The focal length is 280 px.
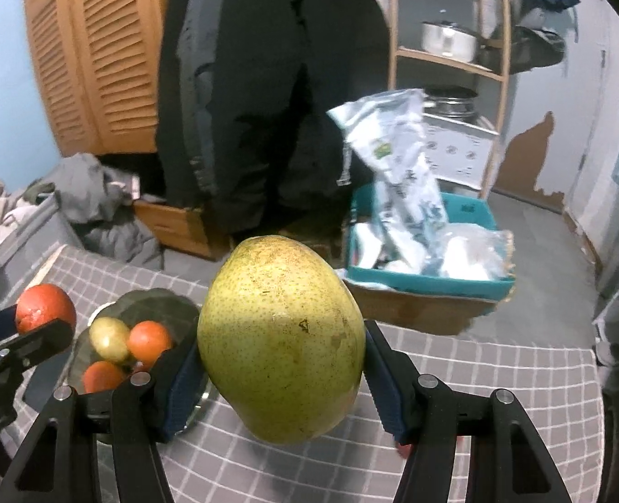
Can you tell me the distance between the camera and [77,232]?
0.692 meters

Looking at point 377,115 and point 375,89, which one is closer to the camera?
point 377,115

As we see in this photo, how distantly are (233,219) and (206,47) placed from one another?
374 mm

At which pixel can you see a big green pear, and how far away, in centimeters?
(282, 347), 8.0 centimeters

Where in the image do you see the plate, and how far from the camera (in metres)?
(150, 301), 0.400 metres

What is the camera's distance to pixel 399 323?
22.77 inches

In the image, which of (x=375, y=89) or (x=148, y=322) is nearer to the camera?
(x=148, y=322)

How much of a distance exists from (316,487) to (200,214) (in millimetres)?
782

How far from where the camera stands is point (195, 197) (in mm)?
653

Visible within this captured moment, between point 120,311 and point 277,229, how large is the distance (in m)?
0.600

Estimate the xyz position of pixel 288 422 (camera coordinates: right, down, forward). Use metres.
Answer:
(-0.006, 0.057, 0.082)

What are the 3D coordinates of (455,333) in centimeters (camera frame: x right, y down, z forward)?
(35.3, 19.3, 59.2)

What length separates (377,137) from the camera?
448 mm

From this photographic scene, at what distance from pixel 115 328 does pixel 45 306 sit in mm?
258

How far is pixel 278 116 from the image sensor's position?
0.482 m

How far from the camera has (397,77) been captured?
78.0cm

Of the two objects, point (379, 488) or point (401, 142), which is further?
point (401, 142)

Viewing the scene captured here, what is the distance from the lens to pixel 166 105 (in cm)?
51.8

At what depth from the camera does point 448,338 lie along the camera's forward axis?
1.133 feet
